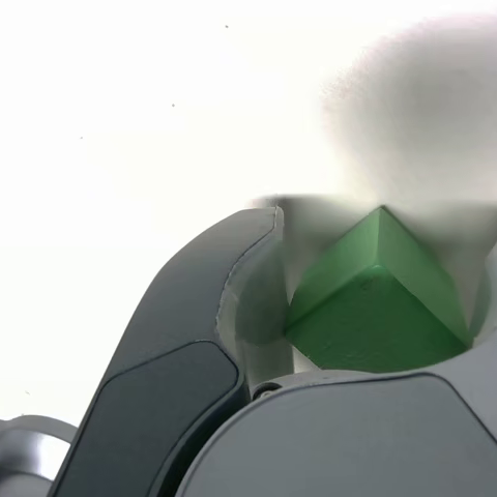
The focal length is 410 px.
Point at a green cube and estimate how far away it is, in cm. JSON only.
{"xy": [374, 301], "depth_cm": 11.6}
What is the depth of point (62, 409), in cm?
25.3
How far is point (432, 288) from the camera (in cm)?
12.7
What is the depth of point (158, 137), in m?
0.154
